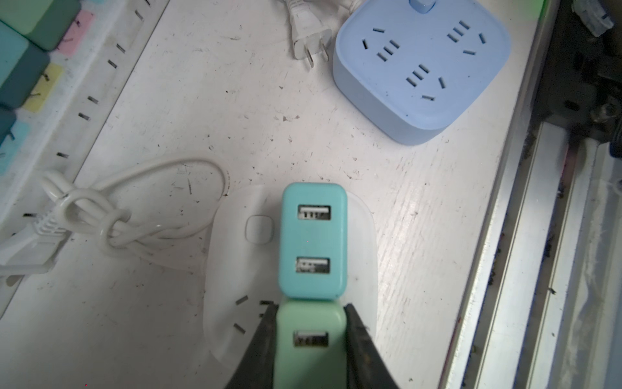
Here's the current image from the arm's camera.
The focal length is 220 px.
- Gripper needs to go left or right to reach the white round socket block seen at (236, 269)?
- Aligning the TCP with the white round socket block seen at (236, 269) requires a shift to the left.
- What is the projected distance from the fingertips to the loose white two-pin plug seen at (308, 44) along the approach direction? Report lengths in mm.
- Along the gripper's pointing direction, the loose white two-pin plug seen at (308, 44) lies ahead of the fingertips by 137 millimeters.
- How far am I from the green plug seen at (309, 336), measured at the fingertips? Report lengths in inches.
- Right now, the green plug seen at (309, 336) is 0.7 inches from the gripper tips.
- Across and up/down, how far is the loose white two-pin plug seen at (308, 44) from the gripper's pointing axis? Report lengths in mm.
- The alignment correction needed for the loose white two-pin plug seen at (308, 44) in gripper coordinates is 1 millimeter right and 106 millimeters up.
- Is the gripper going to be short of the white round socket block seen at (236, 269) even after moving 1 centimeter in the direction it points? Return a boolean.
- true
